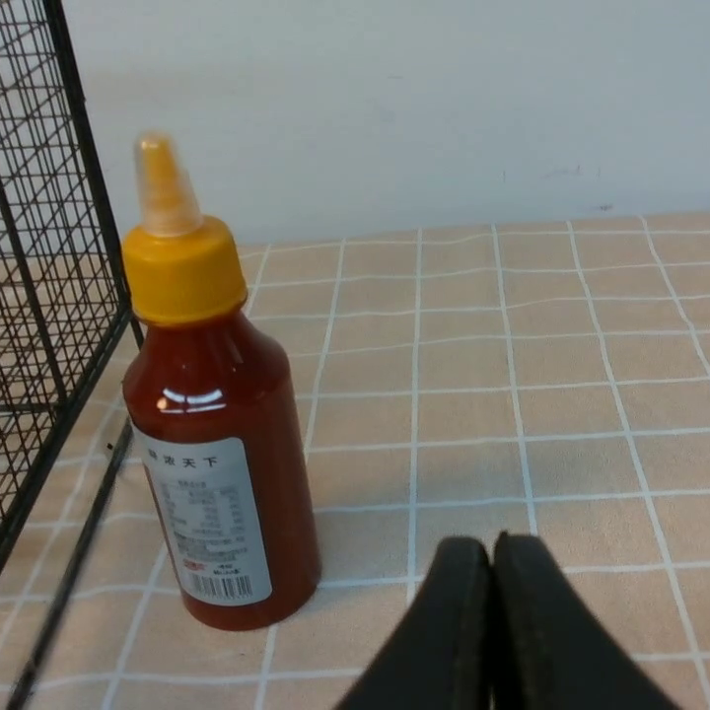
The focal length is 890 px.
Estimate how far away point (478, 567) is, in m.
0.104
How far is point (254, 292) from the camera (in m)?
0.509
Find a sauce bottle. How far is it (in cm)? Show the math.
Position in the image: (220, 435)
Opposite edges: (125, 404), (287, 358)
Size in the image = sqrt((287 - 125)^2 + (404 - 358)^2) = 168 px
True size ≈ 5.0 cm
Distance from the camera = focal length * true size / size in the image = 890 * 5.0 / 168 = 26.5 cm
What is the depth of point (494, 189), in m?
0.585
